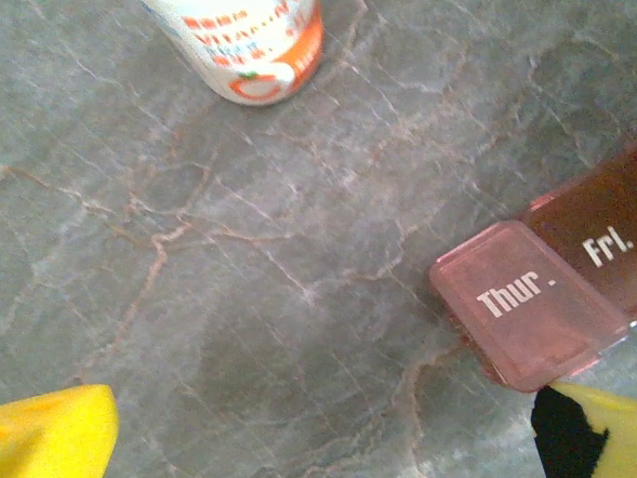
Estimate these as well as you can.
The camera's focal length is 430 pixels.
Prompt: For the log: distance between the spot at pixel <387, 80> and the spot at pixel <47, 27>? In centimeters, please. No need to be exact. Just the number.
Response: 12

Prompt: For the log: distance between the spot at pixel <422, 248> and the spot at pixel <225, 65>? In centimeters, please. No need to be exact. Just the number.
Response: 8

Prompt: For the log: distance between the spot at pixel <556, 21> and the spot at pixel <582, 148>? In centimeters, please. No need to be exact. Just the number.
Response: 4

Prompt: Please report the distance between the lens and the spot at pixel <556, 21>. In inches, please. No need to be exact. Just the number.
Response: 5

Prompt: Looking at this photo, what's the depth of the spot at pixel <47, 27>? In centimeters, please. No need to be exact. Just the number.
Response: 15

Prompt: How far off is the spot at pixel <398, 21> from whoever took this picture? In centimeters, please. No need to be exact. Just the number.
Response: 14

